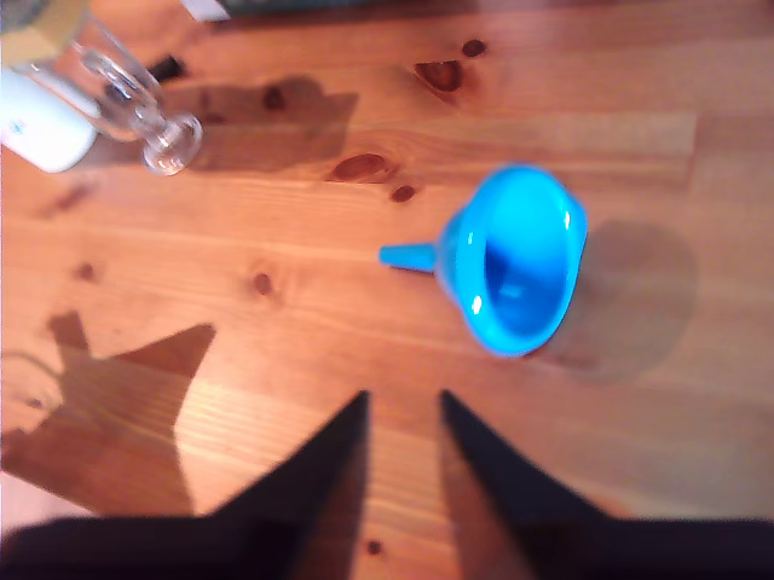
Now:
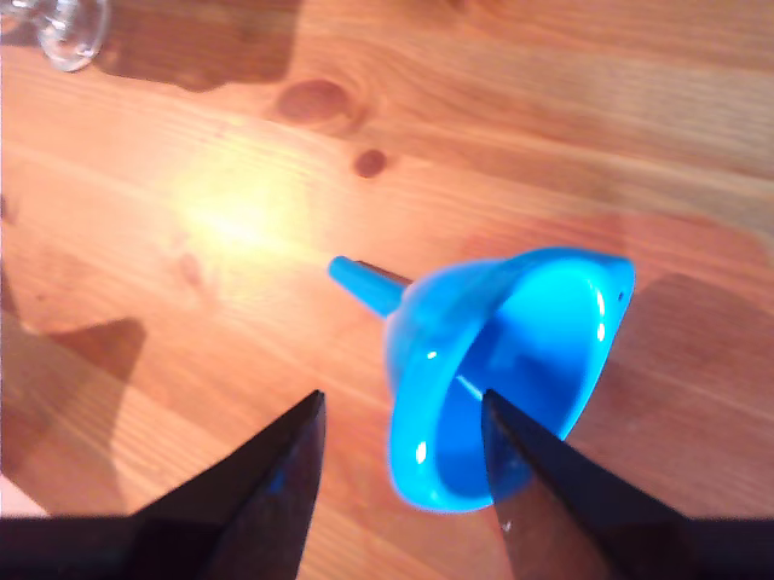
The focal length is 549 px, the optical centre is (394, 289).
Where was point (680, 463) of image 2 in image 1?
[638, 326]
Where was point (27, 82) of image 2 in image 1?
[124, 185]
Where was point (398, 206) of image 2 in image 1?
[425, 214]
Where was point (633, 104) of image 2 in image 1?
[567, 138]
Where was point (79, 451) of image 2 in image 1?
[144, 448]
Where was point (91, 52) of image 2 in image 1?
[185, 160]
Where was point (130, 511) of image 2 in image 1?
[194, 487]
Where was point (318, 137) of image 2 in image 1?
[365, 184]
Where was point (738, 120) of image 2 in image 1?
[628, 136]
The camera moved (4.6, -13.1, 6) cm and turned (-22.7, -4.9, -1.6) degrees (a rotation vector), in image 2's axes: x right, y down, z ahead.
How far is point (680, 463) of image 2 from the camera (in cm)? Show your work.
In image 1: (638, 326)
Lens distortion: small
Without the rotation = (638, 326) rotated by (22.7, 4.9, 1.6) degrees = (714, 107)
Shift in y = 107 - 463 = -356 px
Pixels from centre = 107 - 289 = -182 px
Depth = (focal length · move down - pixels from centre · move ahead) / shift = (549 · (-13.1) - (-182) · 6) / (-356) = (-7191.9 - (-1092)) / (-356) = -6099.9 / (-356) = 17.1 cm
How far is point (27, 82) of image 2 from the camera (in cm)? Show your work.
In image 1: (124, 185)
Lens distortion: small
Without the rotation = (124, 185) rotated by (22.7, 4.9, 1.6) degrees = (146, -72)
Shift in y = -72 - 82 = -154 px
Pixels from centre = -72 - 289 = -361 px
Depth = (focal length · move down - pixels from centre · move ahead) / shift = (549 · (-13.1) - (-361) · 6) / (-154) = (-7191.9 - (-2166)) / (-154) = -5025.9 / (-154) = 32.6 cm
